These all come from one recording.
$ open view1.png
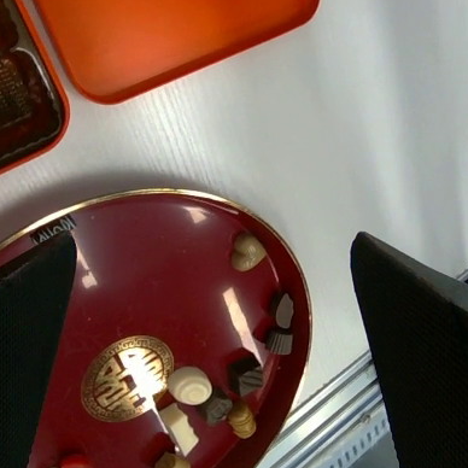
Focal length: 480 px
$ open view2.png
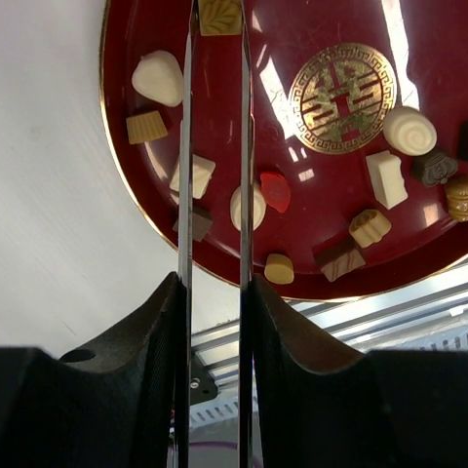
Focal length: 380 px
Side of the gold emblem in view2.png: right.
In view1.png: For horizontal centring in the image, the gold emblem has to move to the right.
